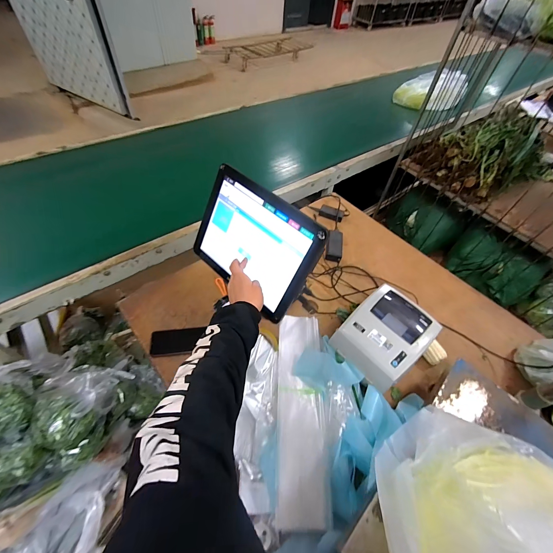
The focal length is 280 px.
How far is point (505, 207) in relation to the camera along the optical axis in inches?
51.49

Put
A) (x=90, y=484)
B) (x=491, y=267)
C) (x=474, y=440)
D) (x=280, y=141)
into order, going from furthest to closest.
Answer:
1. (x=280, y=141)
2. (x=491, y=267)
3. (x=90, y=484)
4. (x=474, y=440)

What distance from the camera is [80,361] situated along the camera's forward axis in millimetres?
1053

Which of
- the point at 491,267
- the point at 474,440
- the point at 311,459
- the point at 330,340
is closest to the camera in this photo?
the point at 474,440

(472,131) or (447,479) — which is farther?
(472,131)

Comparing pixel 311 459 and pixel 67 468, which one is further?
pixel 67 468

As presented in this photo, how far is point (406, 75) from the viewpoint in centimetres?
198.9

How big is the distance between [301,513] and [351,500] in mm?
106

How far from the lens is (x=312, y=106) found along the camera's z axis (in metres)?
2.140

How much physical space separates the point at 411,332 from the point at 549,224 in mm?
1051

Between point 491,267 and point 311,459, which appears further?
point 491,267

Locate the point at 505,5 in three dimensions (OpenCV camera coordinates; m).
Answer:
(0.838, -0.993, 1.030)

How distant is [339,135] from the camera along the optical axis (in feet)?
7.464

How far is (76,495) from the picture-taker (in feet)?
2.645

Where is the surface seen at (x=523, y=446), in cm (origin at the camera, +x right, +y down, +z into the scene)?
(45.5, 31.3, 51.7)

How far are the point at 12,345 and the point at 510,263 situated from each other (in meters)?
2.210

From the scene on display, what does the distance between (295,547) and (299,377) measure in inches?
12.27

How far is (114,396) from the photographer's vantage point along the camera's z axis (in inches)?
36.16

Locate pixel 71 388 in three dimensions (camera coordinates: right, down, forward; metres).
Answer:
(-0.603, 0.328, 0.824)

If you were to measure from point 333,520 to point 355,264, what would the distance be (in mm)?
726

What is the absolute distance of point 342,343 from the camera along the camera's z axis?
2.353ft

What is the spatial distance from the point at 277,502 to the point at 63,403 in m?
0.642

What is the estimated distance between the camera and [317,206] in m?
1.173
